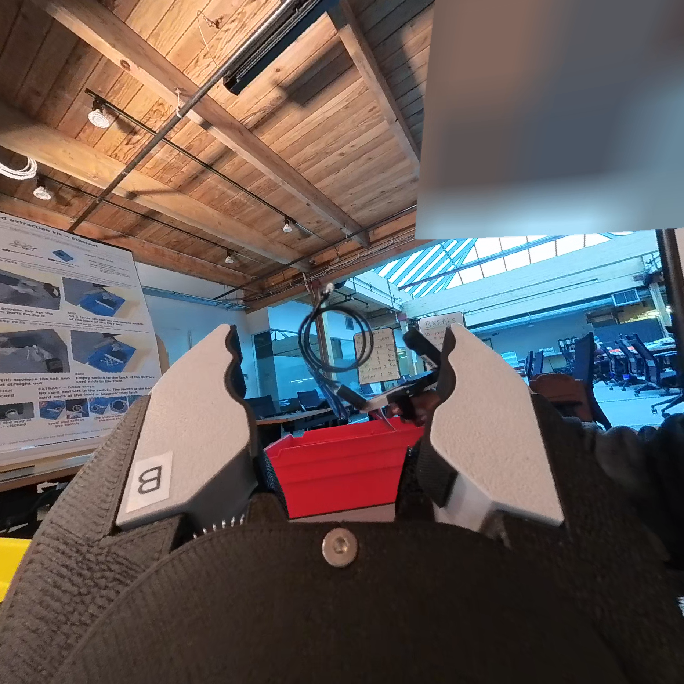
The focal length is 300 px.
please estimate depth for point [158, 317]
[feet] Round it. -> 16 feet.
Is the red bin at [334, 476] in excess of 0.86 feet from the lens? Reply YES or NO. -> YES.
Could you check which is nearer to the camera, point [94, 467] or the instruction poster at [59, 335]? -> Point [94, 467].
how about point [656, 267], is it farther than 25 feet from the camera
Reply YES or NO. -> NO.
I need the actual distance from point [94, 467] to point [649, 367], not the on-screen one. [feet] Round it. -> 17 feet.
